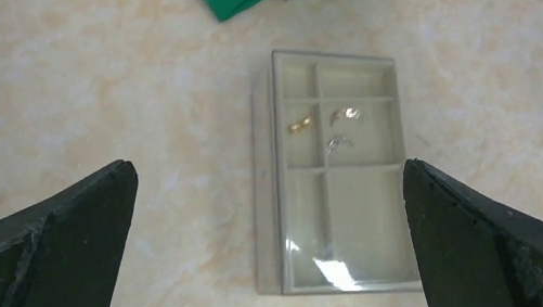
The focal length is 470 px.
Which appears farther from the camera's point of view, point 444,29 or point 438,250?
point 444,29

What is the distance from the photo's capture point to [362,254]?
1.512 ft

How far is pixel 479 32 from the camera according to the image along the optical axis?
26.64 inches

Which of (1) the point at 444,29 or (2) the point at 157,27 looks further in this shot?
(1) the point at 444,29

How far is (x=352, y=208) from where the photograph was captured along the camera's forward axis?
0.47 metres

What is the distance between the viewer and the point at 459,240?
10.8 centimetres

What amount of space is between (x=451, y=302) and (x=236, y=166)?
0.43m

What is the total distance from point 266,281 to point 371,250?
0.11m

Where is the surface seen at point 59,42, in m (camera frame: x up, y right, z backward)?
(0.127, -0.244, -0.523)

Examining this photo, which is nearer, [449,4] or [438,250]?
[438,250]

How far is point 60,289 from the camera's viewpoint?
0.324ft

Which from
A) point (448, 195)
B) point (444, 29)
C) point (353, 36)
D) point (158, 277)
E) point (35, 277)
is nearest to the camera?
point (35, 277)

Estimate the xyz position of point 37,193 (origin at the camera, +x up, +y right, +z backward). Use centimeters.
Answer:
(-4.0, -23.8, -47.6)

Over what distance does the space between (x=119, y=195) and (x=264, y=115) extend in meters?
0.36

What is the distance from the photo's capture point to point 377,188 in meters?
0.48

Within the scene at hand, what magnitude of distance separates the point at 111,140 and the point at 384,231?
0.30 meters

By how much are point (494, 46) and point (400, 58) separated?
6.40 inches

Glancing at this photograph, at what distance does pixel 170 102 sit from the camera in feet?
1.75

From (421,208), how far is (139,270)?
40.1 cm

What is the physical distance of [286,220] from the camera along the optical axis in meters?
0.42

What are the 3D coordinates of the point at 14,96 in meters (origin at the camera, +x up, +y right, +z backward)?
(0.062, -0.277, -0.496)

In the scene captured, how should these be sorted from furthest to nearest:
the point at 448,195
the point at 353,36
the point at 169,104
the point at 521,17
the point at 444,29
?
1. the point at 521,17
2. the point at 444,29
3. the point at 353,36
4. the point at 169,104
5. the point at 448,195

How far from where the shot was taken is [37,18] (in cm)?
52.5
